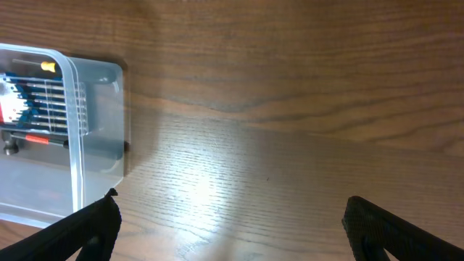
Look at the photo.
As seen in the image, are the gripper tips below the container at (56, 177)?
yes
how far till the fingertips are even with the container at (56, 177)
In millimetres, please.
219 mm
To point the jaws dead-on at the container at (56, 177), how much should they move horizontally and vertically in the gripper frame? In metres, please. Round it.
0.27 m left and 0.14 m down
